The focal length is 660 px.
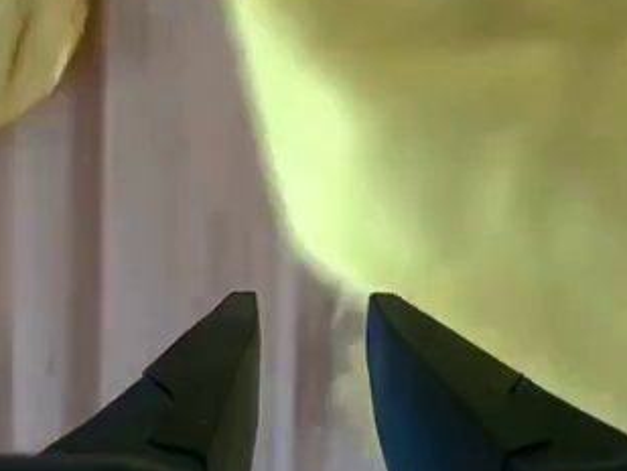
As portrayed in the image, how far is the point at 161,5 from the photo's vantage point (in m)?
0.271

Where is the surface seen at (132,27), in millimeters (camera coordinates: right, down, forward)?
(-77, -89, 273)

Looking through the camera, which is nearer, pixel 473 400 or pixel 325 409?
pixel 473 400

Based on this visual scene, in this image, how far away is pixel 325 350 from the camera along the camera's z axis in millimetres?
273

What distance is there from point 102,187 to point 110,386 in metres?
0.088

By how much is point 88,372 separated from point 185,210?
0.086 metres

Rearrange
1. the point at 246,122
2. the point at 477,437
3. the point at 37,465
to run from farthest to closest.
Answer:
the point at 246,122
the point at 477,437
the point at 37,465

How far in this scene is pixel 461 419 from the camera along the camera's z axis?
7.0 cm

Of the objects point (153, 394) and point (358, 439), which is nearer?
point (153, 394)

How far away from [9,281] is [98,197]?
58 mm

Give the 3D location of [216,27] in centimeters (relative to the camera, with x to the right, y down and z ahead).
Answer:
(-4.1, -8.7, 26.8)

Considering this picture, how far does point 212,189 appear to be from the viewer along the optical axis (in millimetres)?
274

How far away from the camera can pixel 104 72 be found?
276 mm

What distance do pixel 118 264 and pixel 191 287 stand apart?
3.4 cm

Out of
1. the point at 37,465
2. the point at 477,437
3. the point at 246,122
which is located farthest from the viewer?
the point at 246,122

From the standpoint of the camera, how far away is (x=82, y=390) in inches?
11.36

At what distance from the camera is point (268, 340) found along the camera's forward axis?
27.6 cm

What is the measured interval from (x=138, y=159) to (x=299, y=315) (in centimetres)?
9.5

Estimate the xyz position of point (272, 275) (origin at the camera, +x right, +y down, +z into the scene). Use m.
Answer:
(-0.017, 0.016, 0.274)

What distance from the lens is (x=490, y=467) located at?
0.065 meters

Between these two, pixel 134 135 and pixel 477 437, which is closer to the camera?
pixel 477 437

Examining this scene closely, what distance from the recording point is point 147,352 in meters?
0.283

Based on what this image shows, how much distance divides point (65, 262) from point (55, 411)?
0.223 feet
